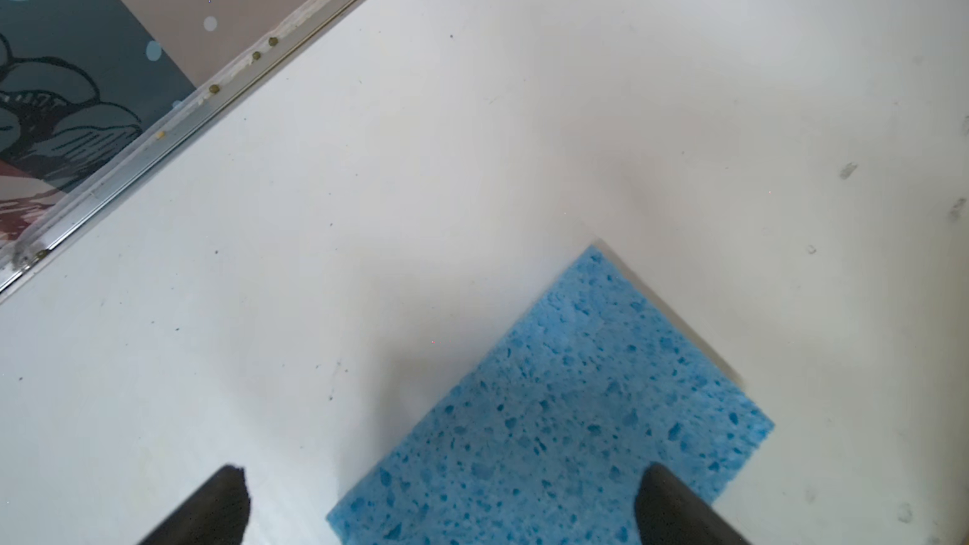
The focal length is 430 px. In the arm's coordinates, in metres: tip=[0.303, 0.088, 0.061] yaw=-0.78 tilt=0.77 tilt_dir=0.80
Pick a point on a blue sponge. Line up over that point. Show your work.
Blue sponge: pixel (487, 527)
Spot straight below the gripper: (435, 451)
Offset right in the image ≈ 0.017 m
Offset up in the image ≈ -0.021 m
Image right, in the arm's axes = (cos(yaw), sin(yaw)) = (cos(-0.78), sin(-0.78)) = (0.711, -0.703)
Image up, in the arm's axes = (-sin(yaw), cos(yaw)) = (0.703, 0.711)
Move = offset right * image right + offset up * image up = 0.017 * (0.711, -0.703) + (-0.021) * (0.703, 0.711) = (-0.003, -0.027) m
Target = tip + move = (0.303, 0.088) + (-0.003, -0.027) = (0.300, 0.061) m
Length of the move = sqrt((-0.003)^2 + (-0.027)^2) = 0.027 m
Lined up already (within 0.02 m)? 0.027 >= 0.02, so no
